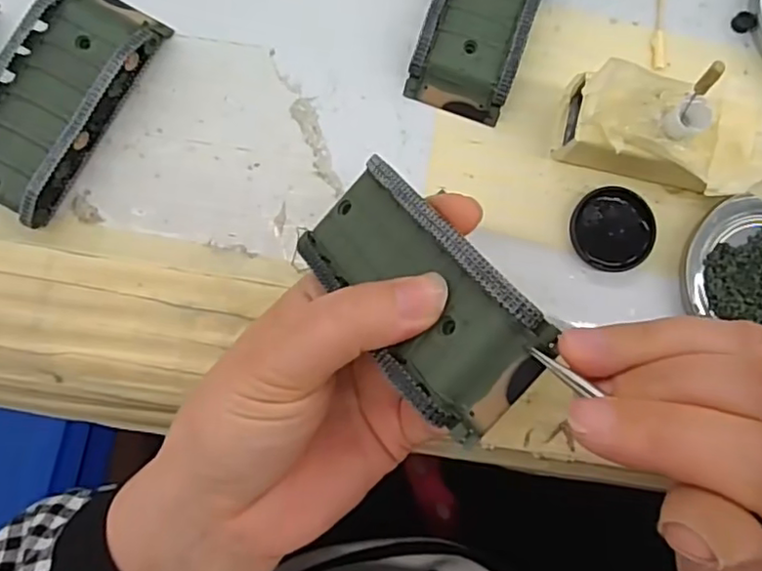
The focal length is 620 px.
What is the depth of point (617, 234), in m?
0.27
